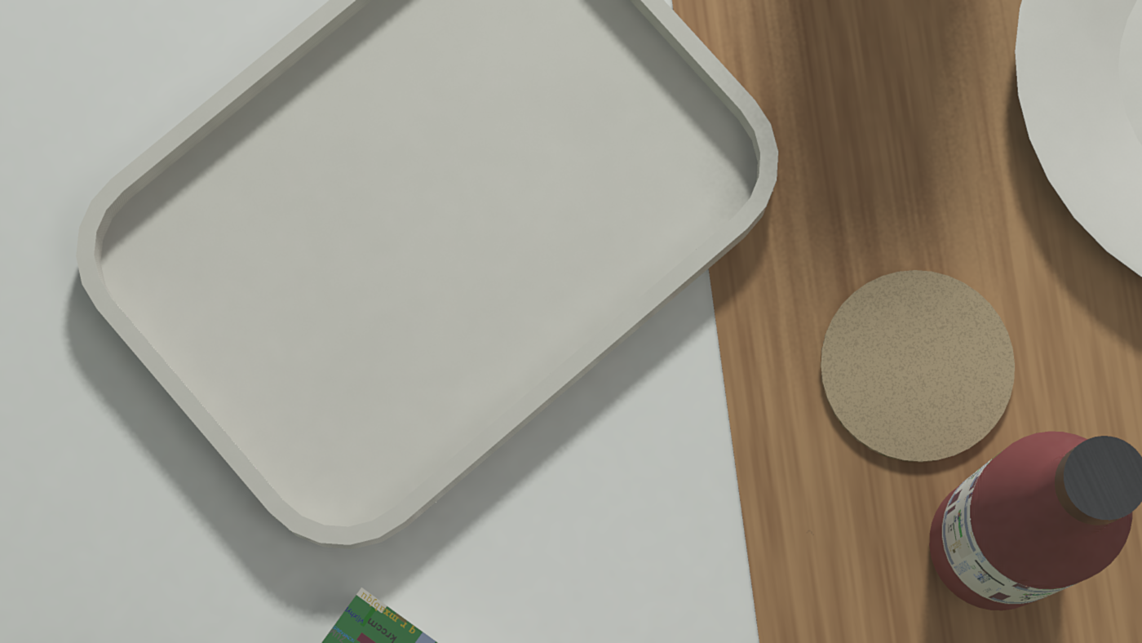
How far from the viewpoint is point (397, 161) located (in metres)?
1.154

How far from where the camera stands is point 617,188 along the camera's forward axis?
1.152 metres

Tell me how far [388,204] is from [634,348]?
0.129 metres

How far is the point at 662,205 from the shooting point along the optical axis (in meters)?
1.151

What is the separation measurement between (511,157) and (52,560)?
27.3cm

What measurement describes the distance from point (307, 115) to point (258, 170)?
33mm

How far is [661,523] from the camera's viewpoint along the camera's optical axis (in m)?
1.128

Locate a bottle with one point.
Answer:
[1037, 519]

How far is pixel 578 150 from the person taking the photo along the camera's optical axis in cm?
115.5

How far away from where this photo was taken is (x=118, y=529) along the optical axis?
3.698 ft

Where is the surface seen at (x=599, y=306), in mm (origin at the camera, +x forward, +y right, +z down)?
(1142, 13, -7)

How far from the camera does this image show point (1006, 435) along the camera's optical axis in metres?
1.135

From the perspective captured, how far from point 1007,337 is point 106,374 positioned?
0.404 meters

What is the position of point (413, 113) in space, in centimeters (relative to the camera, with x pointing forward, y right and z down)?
(115.8, -7.2, -9.5)

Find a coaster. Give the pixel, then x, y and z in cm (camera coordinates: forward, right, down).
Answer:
[917,366], at (113.6, 15.5, 2.0)

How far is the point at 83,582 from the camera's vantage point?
1123 millimetres
